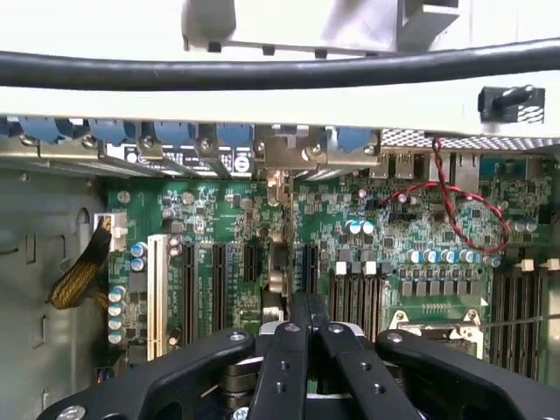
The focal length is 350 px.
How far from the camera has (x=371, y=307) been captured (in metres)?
0.243

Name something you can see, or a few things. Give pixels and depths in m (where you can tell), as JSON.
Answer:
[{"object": "motherboard", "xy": [393, 219], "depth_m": 0.244}, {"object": "red-and-black twisted wire", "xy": [463, 219]}, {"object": "gpu", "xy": [277, 262], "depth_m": 0.188}]

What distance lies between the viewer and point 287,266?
18.9 centimetres

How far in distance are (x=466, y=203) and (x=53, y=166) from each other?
0.255 metres

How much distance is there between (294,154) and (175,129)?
0.140ft

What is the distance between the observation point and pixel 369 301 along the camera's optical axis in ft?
0.796

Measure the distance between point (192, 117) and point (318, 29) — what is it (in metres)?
0.210

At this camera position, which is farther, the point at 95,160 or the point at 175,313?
the point at 175,313

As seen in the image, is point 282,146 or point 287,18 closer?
point 282,146

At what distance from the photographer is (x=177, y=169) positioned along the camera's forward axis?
0.580ft

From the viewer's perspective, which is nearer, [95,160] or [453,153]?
[95,160]

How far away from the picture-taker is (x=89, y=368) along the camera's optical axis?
219 millimetres

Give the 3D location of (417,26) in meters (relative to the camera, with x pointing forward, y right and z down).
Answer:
(0.236, 0.096, -0.130)

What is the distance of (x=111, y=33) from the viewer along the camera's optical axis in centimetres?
24.1

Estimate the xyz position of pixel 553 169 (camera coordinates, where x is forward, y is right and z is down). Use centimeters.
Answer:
(25.6, 20.7, -3.4)

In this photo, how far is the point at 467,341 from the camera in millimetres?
253

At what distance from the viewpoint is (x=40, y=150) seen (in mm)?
119

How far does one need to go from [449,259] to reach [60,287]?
23.9 centimetres
